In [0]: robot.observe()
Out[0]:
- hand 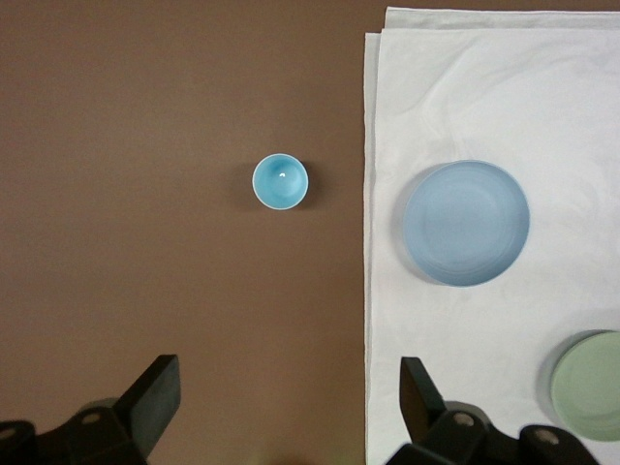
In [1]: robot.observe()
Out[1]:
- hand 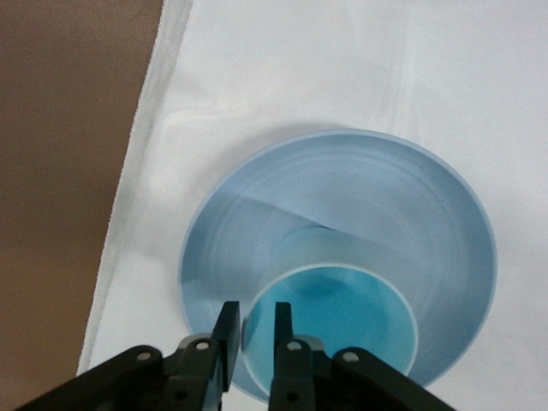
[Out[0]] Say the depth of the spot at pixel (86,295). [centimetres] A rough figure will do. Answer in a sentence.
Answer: It's about 62 cm away.
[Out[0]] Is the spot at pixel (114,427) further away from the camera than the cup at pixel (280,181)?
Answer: No.
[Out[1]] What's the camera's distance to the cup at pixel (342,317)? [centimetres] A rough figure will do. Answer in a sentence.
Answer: The camera is 20 cm from the cup at pixel (342,317).
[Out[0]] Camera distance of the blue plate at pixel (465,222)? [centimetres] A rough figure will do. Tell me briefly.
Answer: Close to 59 cm.
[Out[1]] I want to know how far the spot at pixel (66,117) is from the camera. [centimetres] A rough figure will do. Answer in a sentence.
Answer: The depth is 20 cm.
